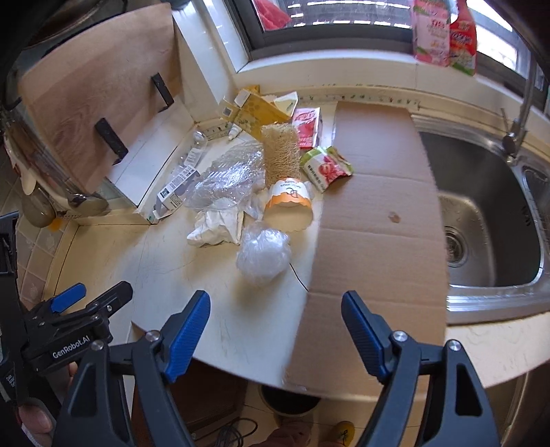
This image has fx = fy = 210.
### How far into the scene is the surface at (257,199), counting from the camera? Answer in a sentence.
From the lens, the surface at (257,199) is about 0.303 meters away.

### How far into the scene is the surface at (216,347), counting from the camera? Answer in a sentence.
From the lens, the surface at (216,347) is about 0.217 meters away.

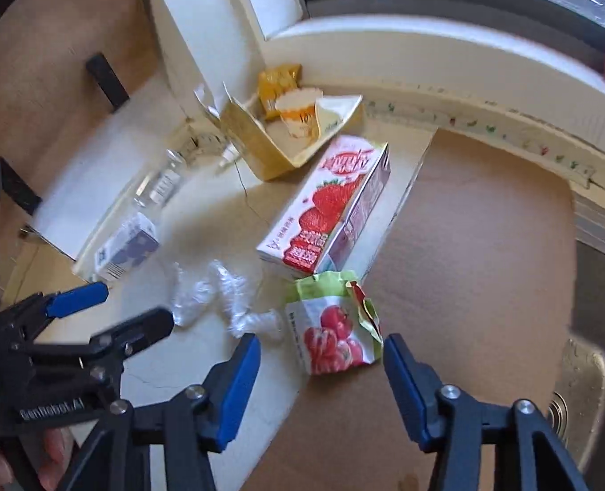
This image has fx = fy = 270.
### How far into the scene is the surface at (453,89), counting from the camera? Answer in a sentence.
From the lens, the surface at (453,89) is about 0.229 meters away.

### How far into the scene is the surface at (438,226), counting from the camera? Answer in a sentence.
From the lens, the surface at (438,226) is about 0.191 meters away.

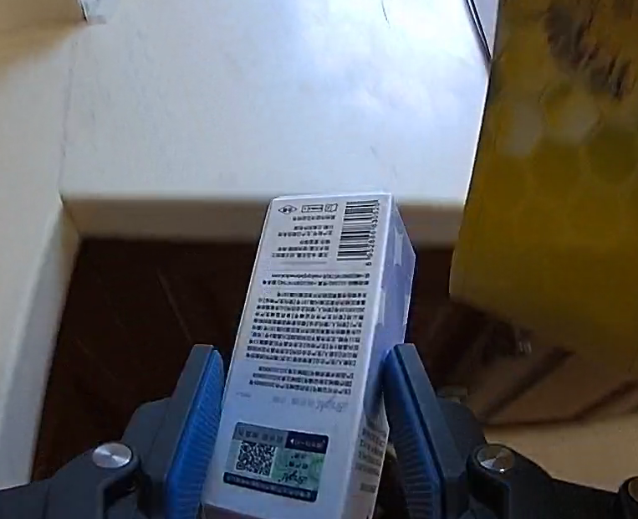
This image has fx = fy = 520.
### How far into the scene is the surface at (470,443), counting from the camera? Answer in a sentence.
From the lens, the surface at (470,443) is about 0.083 meters away.

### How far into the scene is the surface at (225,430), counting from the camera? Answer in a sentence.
From the lens, the surface at (225,430) is about 0.109 meters away.

